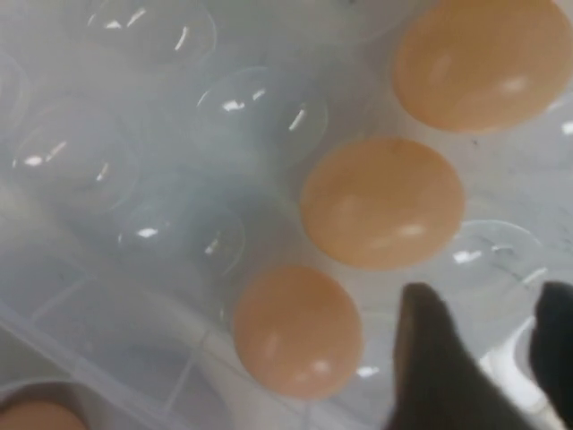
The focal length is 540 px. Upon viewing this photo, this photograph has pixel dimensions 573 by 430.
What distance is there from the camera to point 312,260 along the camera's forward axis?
0.207 meters

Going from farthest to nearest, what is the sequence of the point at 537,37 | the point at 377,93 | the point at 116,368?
1. the point at 116,368
2. the point at 377,93
3. the point at 537,37

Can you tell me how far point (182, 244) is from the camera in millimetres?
210

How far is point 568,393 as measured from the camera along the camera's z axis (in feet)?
0.342

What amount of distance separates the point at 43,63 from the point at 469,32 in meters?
0.152

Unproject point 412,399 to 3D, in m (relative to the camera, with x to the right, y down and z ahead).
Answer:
(0.017, 0.023, 0.070)

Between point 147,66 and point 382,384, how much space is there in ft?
0.503

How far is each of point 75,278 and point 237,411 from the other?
0.086 meters

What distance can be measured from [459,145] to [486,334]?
7.4 cm

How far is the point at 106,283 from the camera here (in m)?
0.215

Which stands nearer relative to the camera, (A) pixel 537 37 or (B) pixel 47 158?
(A) pixel 537 37

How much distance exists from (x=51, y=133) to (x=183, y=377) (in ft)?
0.361

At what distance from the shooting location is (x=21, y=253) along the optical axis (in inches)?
8.56

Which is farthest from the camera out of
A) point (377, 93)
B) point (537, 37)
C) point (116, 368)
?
point (116, 368)

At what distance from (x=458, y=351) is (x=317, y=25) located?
0.143m

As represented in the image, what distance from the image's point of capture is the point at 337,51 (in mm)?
193

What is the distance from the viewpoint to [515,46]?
0.513 feet

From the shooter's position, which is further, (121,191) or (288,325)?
(121,191)

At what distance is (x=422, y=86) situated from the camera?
6.52 inches

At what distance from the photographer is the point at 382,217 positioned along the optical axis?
0.558 ft

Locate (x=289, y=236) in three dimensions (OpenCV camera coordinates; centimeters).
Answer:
(0.4, 0.6, 20.6)

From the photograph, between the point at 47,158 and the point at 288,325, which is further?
the point at 47,158

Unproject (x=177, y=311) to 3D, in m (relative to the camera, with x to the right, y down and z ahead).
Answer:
(-0.040, 0.036, 0.215)
